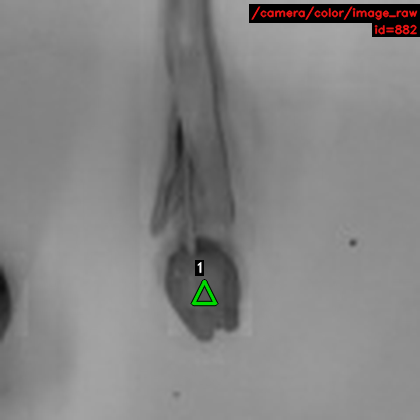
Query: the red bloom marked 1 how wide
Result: I'd put it at 3.1cm.
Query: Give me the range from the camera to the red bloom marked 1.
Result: 22.8cm, roughly.
